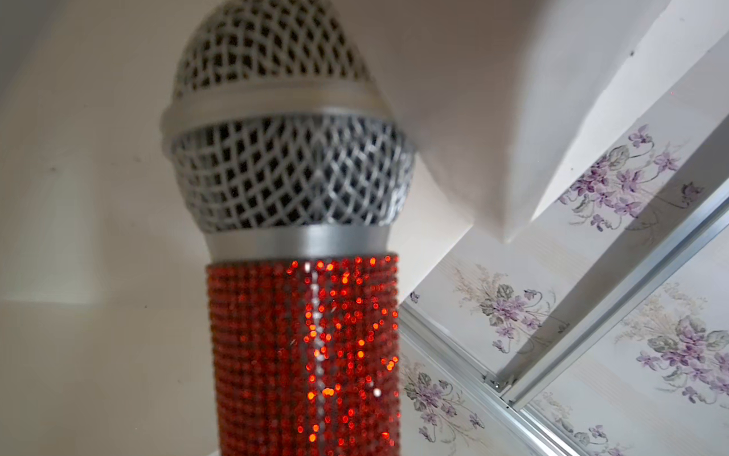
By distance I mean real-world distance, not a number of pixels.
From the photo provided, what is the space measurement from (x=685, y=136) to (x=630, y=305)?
186 millimetres

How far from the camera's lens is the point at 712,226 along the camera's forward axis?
1.506 feet

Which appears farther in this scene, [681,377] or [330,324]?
[681,377]

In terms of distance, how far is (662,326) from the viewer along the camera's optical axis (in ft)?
1.733

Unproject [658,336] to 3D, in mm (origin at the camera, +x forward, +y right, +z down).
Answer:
(533, 370, 133)

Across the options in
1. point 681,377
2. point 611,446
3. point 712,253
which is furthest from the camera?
point 611,446

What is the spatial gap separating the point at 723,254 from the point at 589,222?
0.129 m

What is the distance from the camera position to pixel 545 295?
0.584 metres

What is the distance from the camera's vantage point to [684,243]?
47.6 centimetres

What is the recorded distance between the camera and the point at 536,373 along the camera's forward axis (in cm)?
59.1

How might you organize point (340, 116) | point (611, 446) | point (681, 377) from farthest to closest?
point (611, 446) → point (681, 377) → point (340, 116)

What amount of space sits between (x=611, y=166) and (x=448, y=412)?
1.315ft

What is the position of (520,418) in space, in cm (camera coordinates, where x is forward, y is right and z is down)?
(62.0, 24.3, 28.3)

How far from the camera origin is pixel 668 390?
540 mm

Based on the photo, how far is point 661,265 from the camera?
1.611 feet

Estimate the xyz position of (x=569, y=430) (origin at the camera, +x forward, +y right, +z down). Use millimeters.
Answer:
(615, 312, 295)

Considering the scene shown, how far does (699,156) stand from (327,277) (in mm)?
555

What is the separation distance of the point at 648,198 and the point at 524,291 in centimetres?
18.1

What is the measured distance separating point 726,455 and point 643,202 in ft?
1.050

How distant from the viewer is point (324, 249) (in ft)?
0.199

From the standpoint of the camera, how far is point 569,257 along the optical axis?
1.840ft

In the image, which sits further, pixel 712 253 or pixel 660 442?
pixel 660 442
